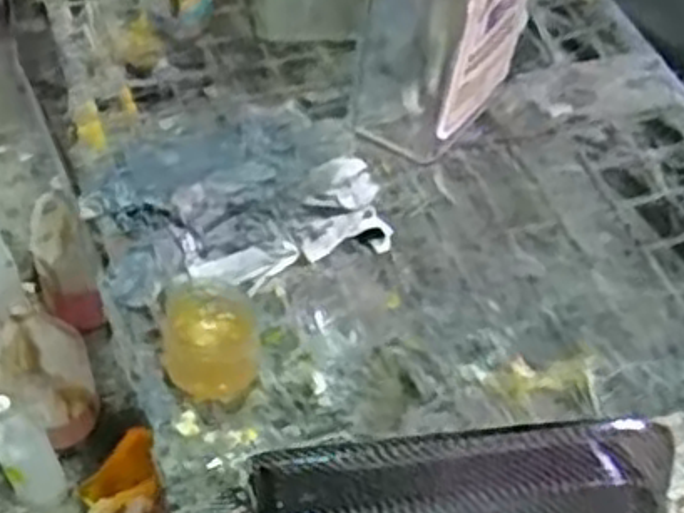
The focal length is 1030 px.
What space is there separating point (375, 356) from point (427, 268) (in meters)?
0.116

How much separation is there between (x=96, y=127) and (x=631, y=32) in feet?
1.893

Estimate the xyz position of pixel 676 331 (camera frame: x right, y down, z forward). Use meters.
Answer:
(0.276, 0.066, 0.920)

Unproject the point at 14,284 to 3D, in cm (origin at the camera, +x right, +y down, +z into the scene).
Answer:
(-55.5, 4.6, 170.0)

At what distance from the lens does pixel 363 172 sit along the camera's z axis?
1.012 m

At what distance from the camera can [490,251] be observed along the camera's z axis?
982 mm

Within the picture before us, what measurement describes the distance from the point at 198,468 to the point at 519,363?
287mm

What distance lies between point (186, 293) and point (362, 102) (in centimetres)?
32.5

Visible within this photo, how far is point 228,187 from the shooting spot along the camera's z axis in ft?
3.301

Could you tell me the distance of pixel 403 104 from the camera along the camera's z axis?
1.062 metres

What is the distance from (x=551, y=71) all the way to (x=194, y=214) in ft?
1.369

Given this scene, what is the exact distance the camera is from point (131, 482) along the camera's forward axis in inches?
58.70

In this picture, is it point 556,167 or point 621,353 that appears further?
point 556,167

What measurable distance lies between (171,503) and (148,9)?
590 millimetres

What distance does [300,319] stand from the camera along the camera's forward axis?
896 mm

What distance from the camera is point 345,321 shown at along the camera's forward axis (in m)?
0.904

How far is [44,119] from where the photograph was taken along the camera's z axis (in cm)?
211.6

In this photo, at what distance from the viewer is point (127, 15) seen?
1.171 meters

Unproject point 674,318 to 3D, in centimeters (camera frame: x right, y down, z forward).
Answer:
(27.7, 5.5, 93.0)
